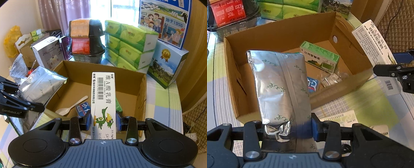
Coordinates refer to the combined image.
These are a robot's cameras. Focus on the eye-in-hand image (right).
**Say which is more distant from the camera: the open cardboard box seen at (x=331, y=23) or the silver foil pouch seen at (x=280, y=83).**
The open cardboard box.

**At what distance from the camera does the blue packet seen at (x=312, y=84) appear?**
Approx. 355 millimetres.

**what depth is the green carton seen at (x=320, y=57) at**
Approx. 375 millimetres.

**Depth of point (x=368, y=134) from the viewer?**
Approx. 84 millimetres.

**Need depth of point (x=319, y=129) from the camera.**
Approx. 104 millimetres.

